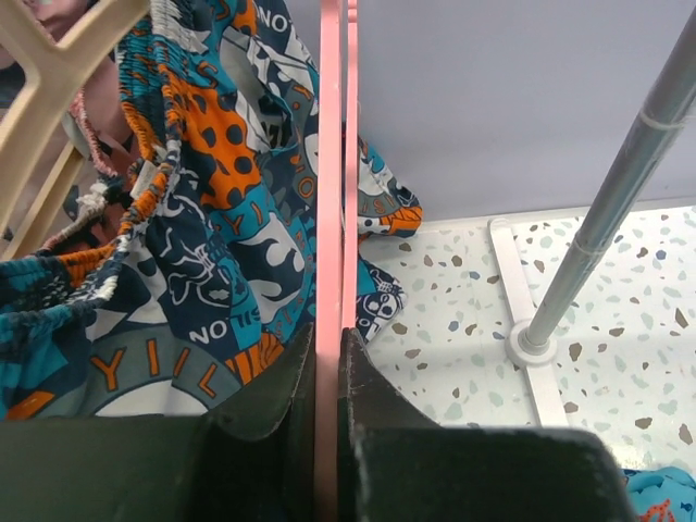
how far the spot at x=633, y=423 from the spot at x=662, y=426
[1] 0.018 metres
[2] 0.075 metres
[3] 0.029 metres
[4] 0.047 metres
3
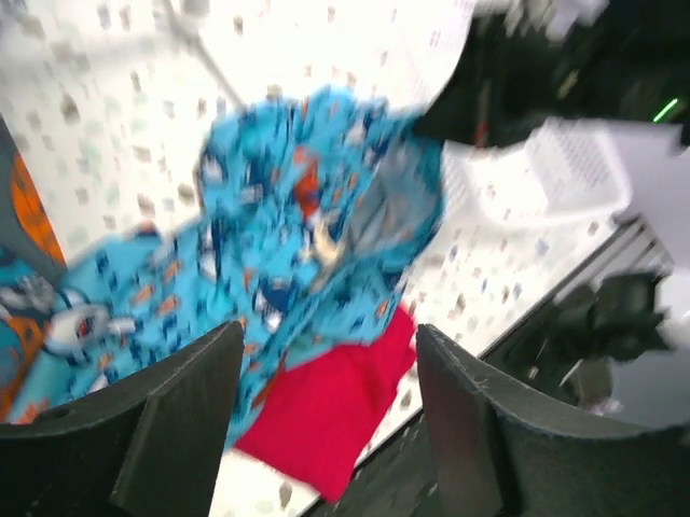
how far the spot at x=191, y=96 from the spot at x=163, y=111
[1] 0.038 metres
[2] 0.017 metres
1
